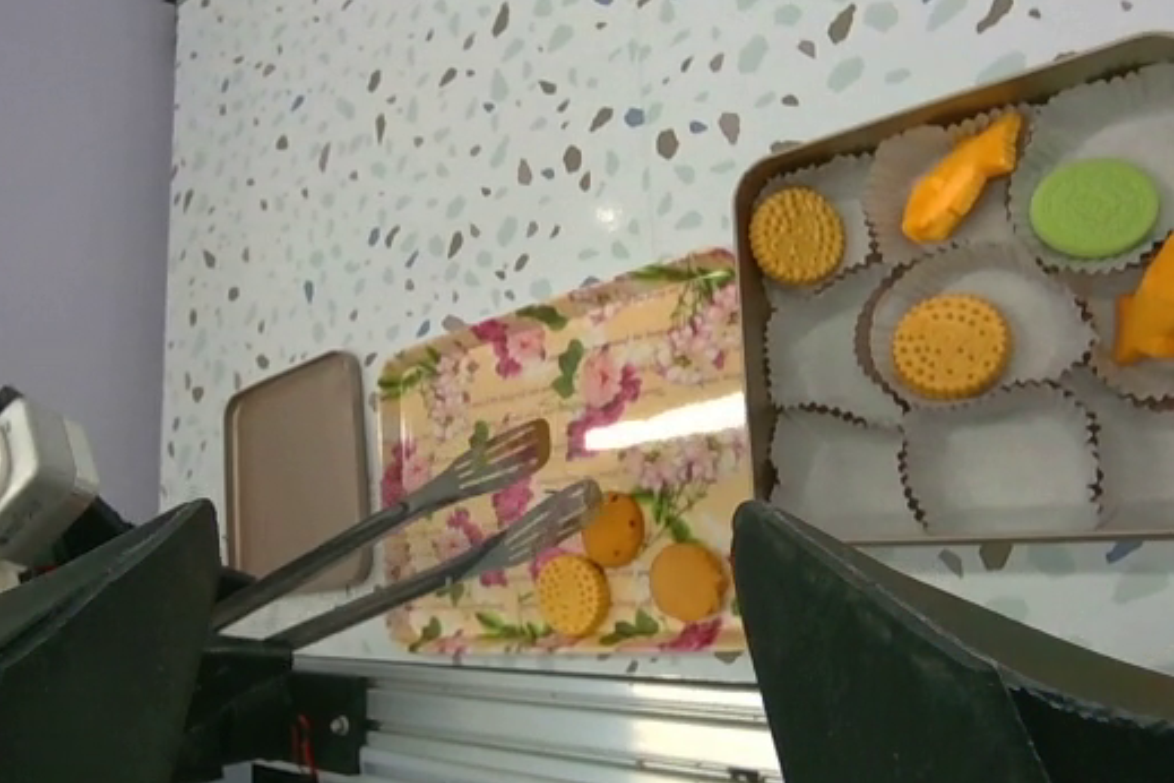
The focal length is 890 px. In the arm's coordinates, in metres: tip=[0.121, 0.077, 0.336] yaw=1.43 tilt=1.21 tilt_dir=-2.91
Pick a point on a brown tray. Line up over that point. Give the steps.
Brown tray: pixel (1120, 57)
Going straight down, the gripper lands at: (1009, 556)
Offset right in the image ≈ 0.067 m
Offset up in the image ≈ 0.190 m
Image right, in the arm's axes = (cos(yaw), sin(yaw)) = (cos(1.43), sin(1.43)) = (0.140, 0.990)
Image up, in the arm's axes = (-sin(yaw), cos(yaw)) = (-0.990, 0.140)
Move = offset right × image right + offset up × image up = 0.067 × (0.140, 0.990) + 0.190 × (-0.990, 0.140) = (-0.179, 0.093) m
New position = tip + move = (0.121, 0.077) + (-0.179, 0.093) = (-0.058, 0.170) m
Length of the move = √((-0.179)² + 0.093²) = 0.202 m
Lined up before the move (within 0.02 m)? 0.202 ≥ 0.02, so no
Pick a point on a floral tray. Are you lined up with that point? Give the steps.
Floral tray: pixel (627, 363)
Going straight down, the gripper lands at: (1009, 556)
Offset right in the image ≈ -0.188 m
Offset up in the image ≈ 0.116 m
Image right, in the arm's axes = (cos(yaw), sin(yaw)) = (cos(1.43), sin(1.43)) = (0.140, 0.990)
Image up, in the arm's axes = (-sin(yaw), cos(yaw)) = (-0.990, 0.140)
Move = offset right × image right + offset up × image up = -0.188 × (0.140, 0.990) + 0.116 × (-0.990, 0.140) = (-0.141, -0.170) m
New position = tip + move = (0.121, 0.077) + (-0.141, -0.170) = (-0.020, -0.093) m
Length of the move = √((-0.141)² + (-0.170)²) = 0.221 m
Lined up (within 0.02 m)? 0.221 ≥ 0.02, so no
